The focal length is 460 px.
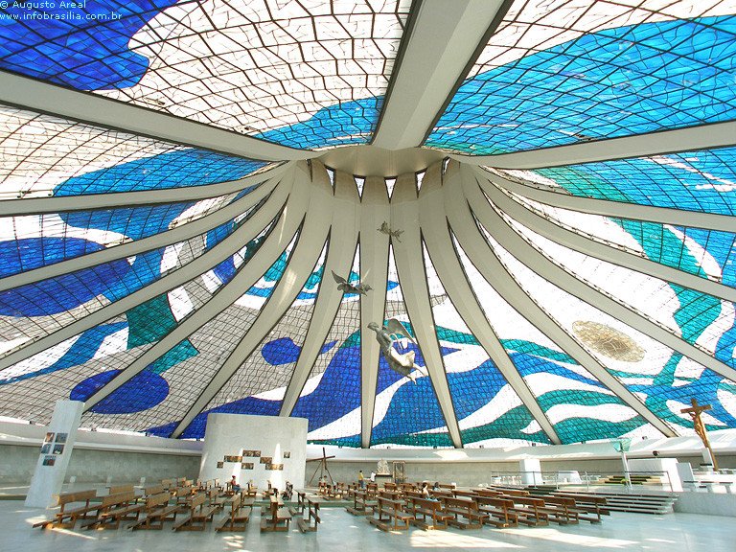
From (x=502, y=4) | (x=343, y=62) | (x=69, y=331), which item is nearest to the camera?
(x=502, y=4)

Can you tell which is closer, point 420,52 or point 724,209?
point 420,52

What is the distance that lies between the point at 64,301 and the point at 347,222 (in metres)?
14.8

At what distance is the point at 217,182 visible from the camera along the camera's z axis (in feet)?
59.6

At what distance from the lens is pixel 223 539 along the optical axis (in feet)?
33.2

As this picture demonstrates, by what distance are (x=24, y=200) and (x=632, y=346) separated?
26147 millimetres

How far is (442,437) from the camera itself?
34.5 meters

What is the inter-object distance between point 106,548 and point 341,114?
12362 mm

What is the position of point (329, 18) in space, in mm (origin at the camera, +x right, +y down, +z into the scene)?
(-804, -5332, 9508)

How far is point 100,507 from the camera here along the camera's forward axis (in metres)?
10.9

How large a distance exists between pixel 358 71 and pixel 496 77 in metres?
3.54

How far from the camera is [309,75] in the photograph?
11.6m

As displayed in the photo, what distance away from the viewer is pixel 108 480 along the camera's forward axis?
28281 millimetres

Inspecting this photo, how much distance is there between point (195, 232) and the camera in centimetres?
2028

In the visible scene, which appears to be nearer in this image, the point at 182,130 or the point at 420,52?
the point at 420,52

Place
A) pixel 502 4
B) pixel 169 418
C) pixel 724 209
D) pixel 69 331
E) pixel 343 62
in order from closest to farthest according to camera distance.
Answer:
pixel 502 4, pixel 343 62, pixel 724 209, pixel 69 331, pixel 169 418

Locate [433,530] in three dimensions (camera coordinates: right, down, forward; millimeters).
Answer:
(1786, 6923, 12484)

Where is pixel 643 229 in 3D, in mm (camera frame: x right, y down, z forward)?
(10734, -1811, 17875)

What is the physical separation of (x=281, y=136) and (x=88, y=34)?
6953mm

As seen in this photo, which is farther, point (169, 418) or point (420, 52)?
point (169, 418)

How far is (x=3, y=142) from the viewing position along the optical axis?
37.9 ft

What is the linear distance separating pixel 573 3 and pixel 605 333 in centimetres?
1858

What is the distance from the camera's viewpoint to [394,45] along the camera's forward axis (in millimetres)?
10617
